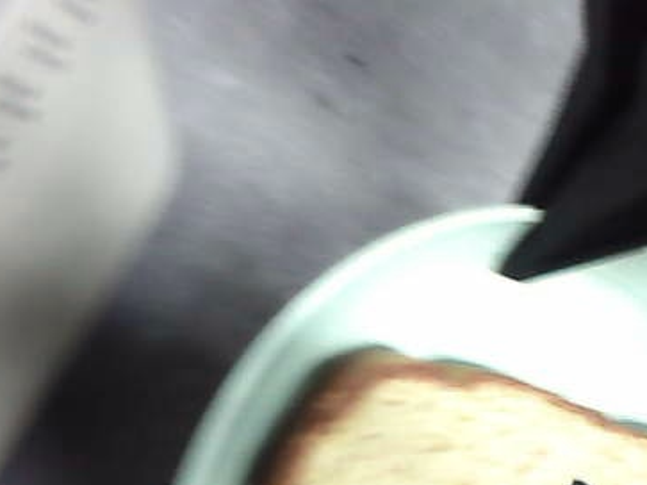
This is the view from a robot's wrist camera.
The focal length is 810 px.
**How much depth separates the spot at pixel 540,462 from the spot at pixel 20,255, in centimeters?**
3.0 centimeters

**In terms of depth, which comes first from the camera: the spot at pixel 398,88 or the spot at pixel 471,475?**
The spot at pixel 471,475

**If you stretched a string from the spot at pixel 88,2 straight to the spot at pixel 20,255, how long would it be, in centimeters?**
6.7 centimeters

**how far away is the spot at pixel 88,2 from the camera in this shot
In centimeters, please.**
19.5 centimeters

**Which lies at a shorter distance from the camera: the spot at pixel 24,88 or the spot at pixel 382,25?**
The spot at pixel 24,88

